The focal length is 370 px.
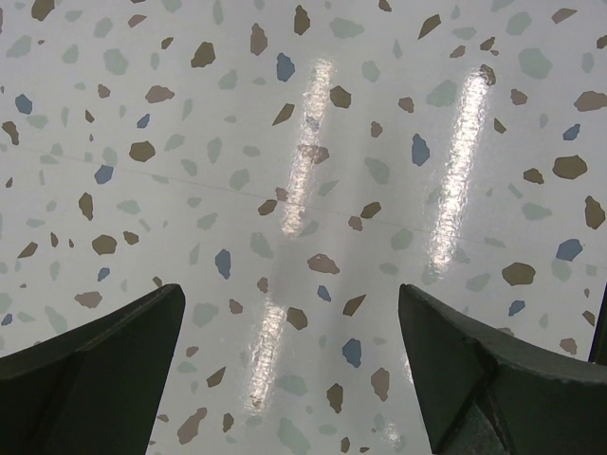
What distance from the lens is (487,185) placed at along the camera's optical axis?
0.225m

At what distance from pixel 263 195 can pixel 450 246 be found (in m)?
0.123

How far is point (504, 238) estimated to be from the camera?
0.224 m

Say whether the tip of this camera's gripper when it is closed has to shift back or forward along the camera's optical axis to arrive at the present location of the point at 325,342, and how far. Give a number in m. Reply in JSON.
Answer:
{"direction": "forward", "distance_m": 0.091}

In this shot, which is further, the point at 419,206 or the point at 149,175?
the point at 149,175

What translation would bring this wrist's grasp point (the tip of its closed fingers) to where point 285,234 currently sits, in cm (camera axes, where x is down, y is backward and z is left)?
(-2.2, -9.3, 0.7)

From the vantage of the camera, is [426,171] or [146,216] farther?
[146,216]

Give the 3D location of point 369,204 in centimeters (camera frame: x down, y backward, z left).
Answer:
(-1.7, -23.5, -3.8)

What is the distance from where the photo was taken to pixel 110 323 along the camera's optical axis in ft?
0.324

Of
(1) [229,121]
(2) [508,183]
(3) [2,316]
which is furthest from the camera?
(3) [2,316]

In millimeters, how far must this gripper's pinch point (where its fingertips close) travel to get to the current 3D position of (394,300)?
107

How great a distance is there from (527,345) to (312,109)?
0.627 ft

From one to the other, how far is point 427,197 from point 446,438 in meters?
0.156

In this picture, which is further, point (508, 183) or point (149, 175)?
point (149, 175)

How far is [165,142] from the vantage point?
25.1cm

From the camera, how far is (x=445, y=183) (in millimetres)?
228

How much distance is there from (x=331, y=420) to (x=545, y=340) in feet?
0.466

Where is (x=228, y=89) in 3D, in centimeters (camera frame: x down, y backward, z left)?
(-9.4, -24.5, 5.4)

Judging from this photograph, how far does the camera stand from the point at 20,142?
0.265 meters

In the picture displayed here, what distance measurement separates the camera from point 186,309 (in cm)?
25.1

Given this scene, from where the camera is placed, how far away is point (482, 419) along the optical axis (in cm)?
7.9

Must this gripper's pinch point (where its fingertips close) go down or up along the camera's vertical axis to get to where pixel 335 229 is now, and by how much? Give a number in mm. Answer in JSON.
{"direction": "up", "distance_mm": 25}

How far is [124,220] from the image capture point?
10.07 inches

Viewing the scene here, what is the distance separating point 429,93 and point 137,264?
22.4cm

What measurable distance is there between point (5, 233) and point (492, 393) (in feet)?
1.068

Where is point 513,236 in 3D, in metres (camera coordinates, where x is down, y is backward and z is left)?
(0.004, -0.224, -0.124)

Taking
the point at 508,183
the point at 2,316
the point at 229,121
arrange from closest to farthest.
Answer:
the point at 508,183 < the point at 229,121 < the point at 2,316
